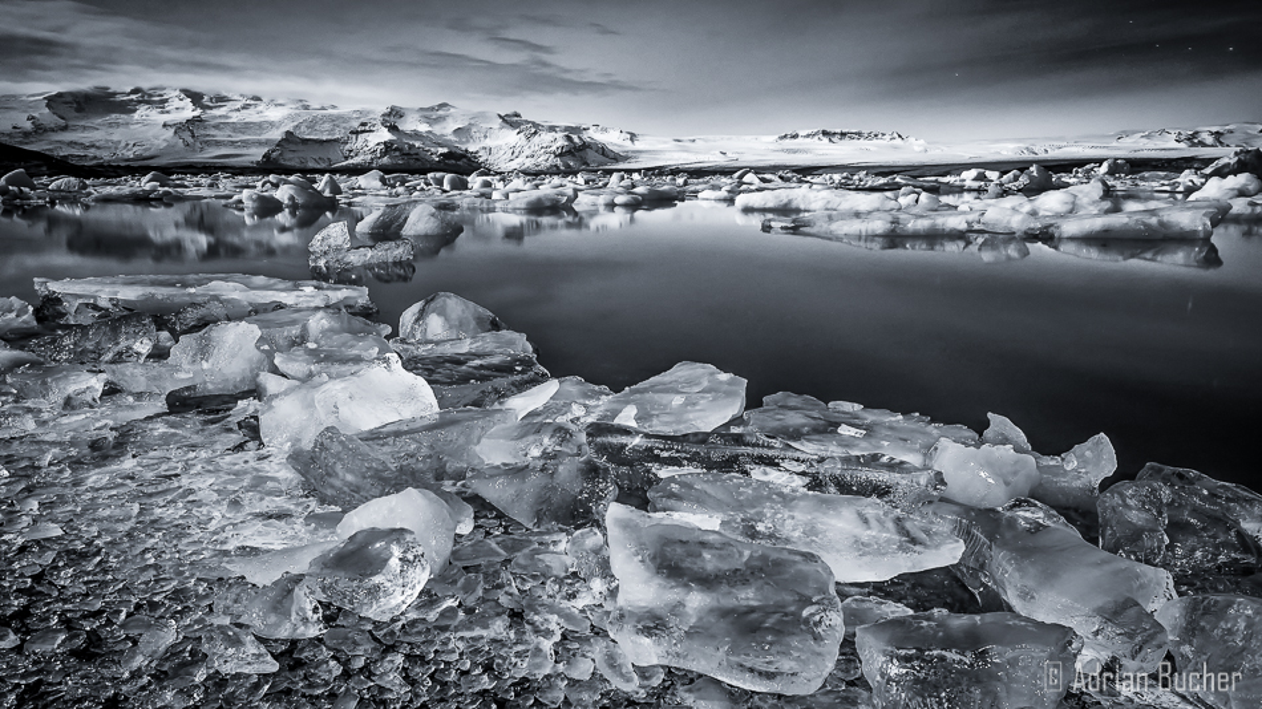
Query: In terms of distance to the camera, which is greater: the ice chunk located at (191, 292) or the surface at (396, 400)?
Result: the ice chunk located at (191, 292)
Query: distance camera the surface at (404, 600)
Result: 1.6 metres
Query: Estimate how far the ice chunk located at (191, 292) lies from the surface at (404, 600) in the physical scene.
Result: 2.9 metres
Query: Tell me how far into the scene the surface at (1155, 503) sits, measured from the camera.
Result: 1.8 metres
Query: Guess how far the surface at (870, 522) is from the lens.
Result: 1.7 metres
